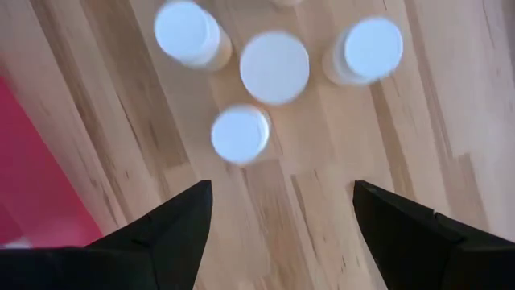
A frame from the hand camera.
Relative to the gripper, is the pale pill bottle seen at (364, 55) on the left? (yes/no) no
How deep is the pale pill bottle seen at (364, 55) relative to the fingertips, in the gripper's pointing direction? I'd say 7.1 cm.
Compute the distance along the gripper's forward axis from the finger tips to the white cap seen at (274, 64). About 7.8 cm, forward only.
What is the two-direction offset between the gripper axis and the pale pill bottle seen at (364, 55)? Move 5.1 cm to the right and 5.2 cm up.
